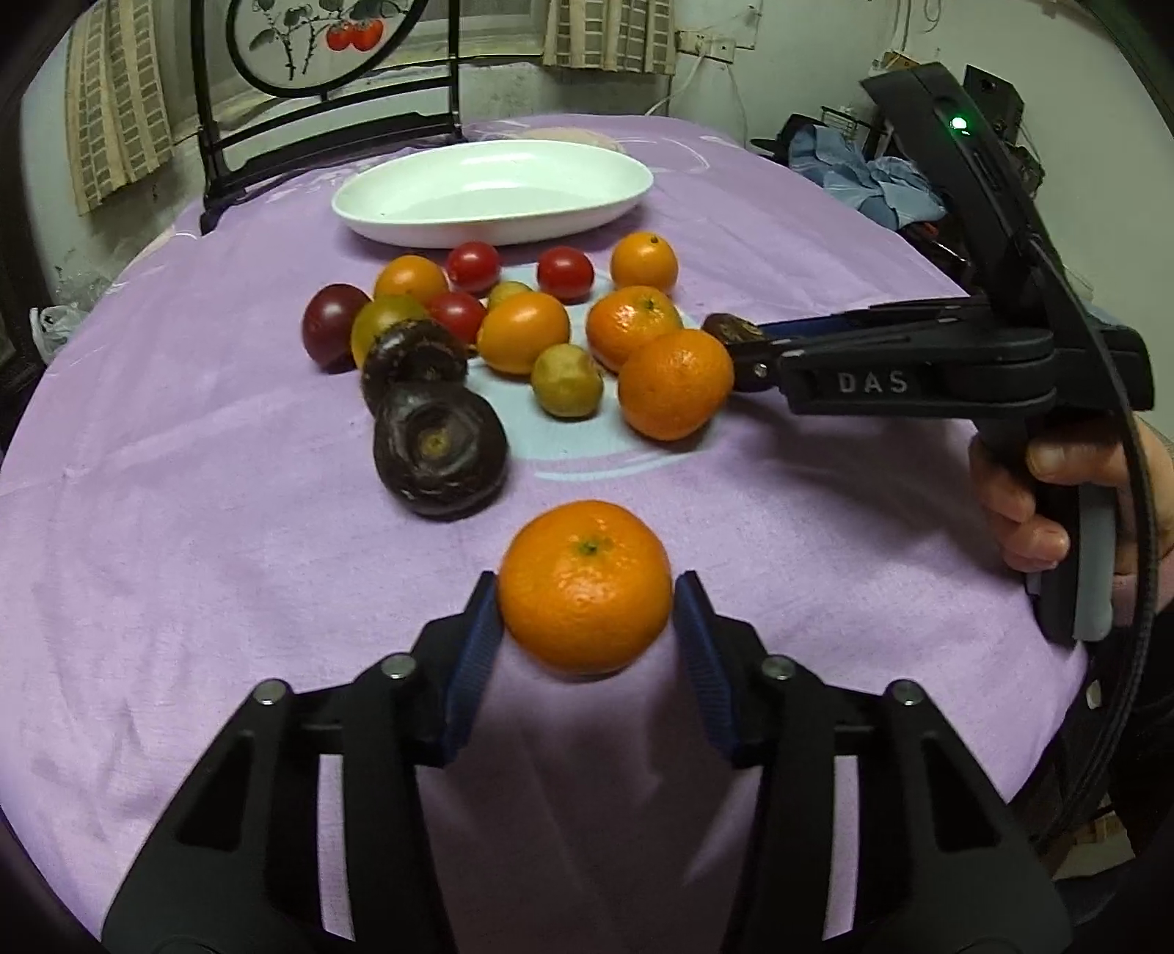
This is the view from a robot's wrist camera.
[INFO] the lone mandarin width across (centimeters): 4.3
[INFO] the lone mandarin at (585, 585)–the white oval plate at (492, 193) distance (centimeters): 36.0
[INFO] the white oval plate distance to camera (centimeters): 33.2
